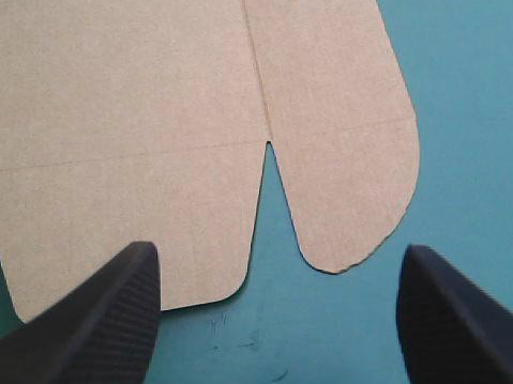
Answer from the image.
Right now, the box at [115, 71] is 10.9 inches from the gripper tips.
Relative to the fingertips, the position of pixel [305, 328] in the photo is lower.
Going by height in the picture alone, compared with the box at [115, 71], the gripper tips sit lower.
